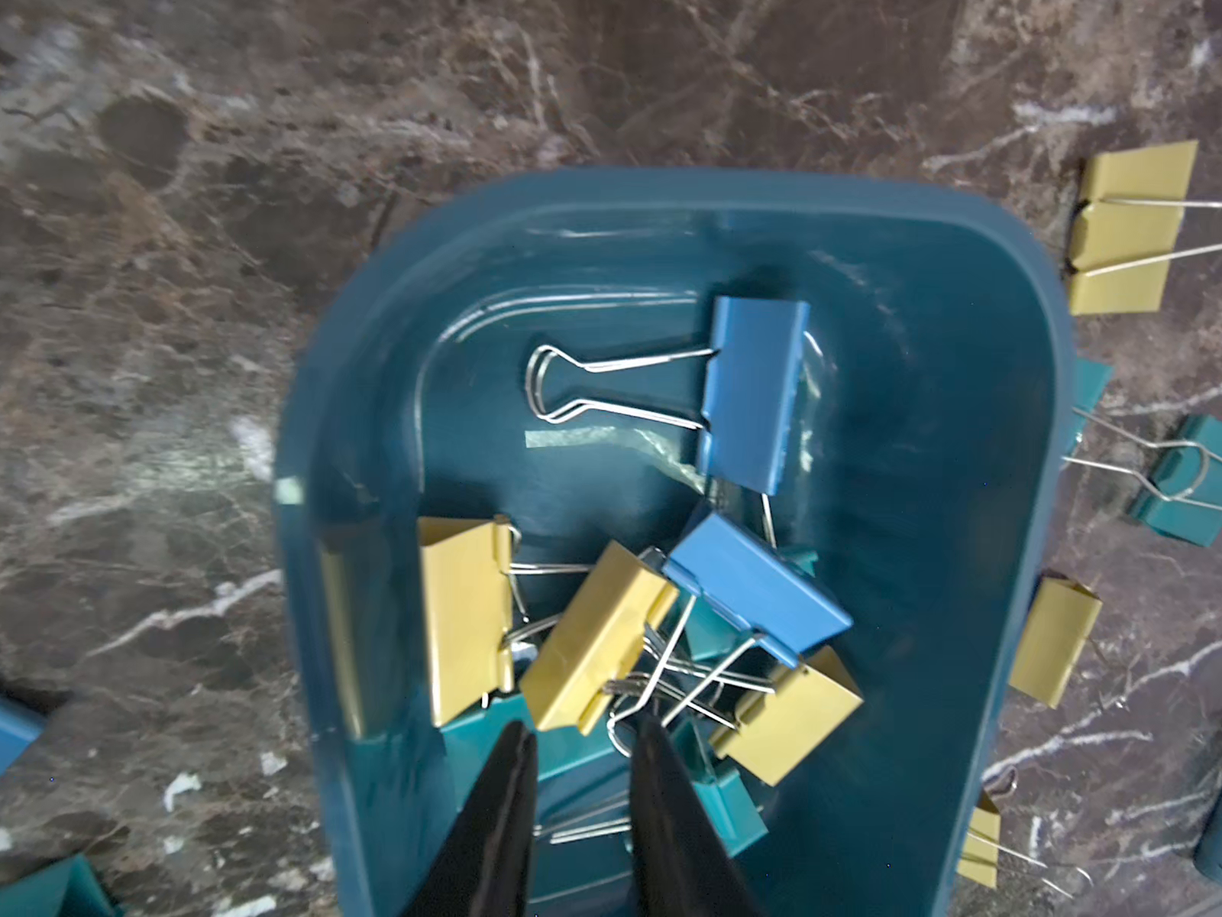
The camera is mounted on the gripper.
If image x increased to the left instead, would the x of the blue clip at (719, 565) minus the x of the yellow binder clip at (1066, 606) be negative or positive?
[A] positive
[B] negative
[A] positive
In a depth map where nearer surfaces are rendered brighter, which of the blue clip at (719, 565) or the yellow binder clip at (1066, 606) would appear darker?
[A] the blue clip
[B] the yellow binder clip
[B] the yellow binder clip
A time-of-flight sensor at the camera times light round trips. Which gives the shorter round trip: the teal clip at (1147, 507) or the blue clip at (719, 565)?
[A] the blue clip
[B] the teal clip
[A] the blue clip
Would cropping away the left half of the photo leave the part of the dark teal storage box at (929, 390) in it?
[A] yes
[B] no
[A] yes
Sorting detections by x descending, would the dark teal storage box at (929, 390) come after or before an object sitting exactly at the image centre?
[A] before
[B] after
[A] before
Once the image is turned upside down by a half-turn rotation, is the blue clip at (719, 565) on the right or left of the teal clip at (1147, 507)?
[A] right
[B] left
[A] right
